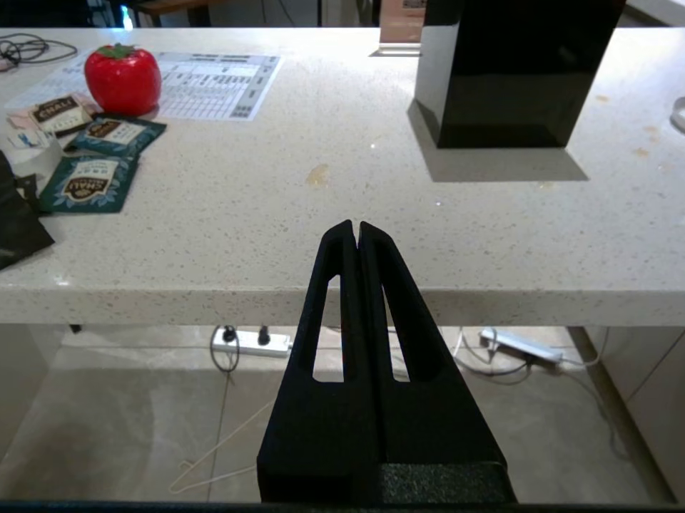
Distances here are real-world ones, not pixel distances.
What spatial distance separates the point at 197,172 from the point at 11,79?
0.379m

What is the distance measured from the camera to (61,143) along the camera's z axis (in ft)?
1.522

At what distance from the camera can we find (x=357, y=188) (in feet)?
1.373

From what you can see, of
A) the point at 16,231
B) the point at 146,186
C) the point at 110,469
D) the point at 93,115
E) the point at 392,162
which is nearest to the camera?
the point at 16,231

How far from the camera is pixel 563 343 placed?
137.2 cm

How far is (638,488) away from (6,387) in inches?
59.40

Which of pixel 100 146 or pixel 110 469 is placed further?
pixel 110 469

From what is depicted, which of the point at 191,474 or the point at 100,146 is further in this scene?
the point at 191,474

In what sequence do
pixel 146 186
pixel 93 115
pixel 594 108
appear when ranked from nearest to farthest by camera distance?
pixel 146 186 → pixel 93 115 → pixel 594 108

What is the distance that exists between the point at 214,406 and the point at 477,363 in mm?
723

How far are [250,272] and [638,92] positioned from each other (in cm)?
55.3

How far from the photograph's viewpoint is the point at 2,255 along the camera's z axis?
328 millimetres

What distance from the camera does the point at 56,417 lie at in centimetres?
114.1

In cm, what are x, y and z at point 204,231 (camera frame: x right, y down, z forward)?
(-11.0, -2.0, 36.6)

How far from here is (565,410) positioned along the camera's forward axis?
122.2cm

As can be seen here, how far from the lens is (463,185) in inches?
16.85

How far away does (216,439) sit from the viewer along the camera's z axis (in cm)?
112.0

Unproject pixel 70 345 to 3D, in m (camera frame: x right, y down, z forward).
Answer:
(-0.789, 0.257, 1.297)

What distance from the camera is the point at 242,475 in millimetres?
1062

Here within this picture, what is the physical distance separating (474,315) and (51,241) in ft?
1.052

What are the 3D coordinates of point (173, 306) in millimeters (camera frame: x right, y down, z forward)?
(-122, 36, 328)

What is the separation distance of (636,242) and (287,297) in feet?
0.902
